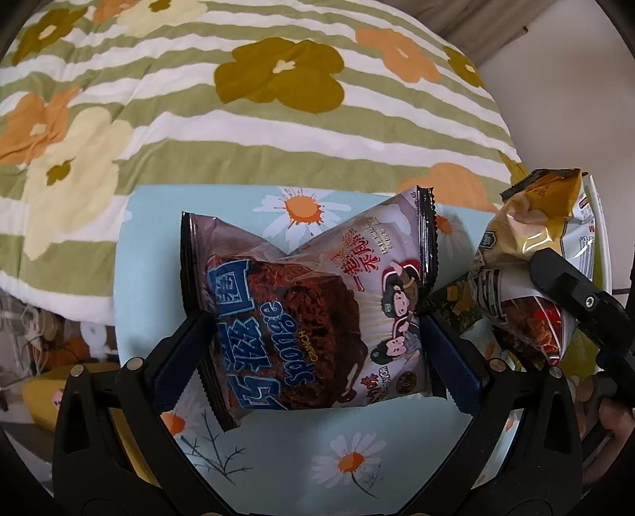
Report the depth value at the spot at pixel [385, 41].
51.5cm

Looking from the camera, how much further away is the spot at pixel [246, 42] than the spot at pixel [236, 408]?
28.8cm

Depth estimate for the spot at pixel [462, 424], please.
16.4cm

